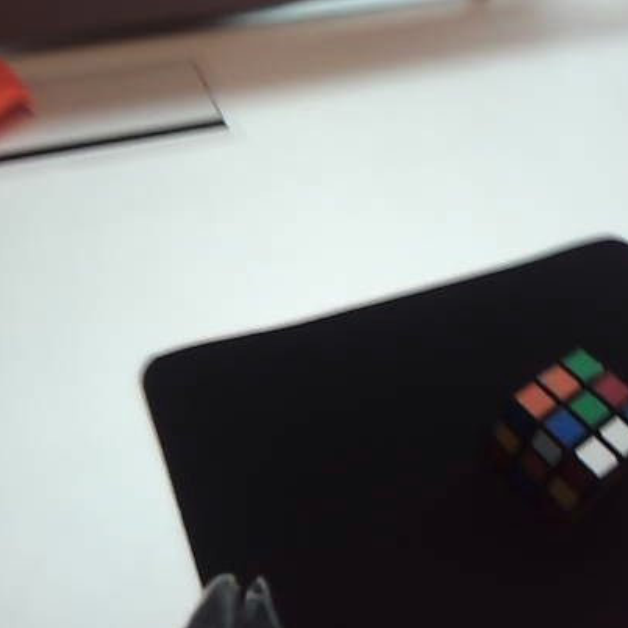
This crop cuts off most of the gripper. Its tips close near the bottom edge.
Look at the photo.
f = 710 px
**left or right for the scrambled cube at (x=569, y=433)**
The answer is right.

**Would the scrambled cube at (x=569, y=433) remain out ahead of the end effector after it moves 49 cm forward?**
no

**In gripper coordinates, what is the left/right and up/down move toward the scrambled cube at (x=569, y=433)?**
Move the gripper 13.4 cm right and 13.6 cm down.

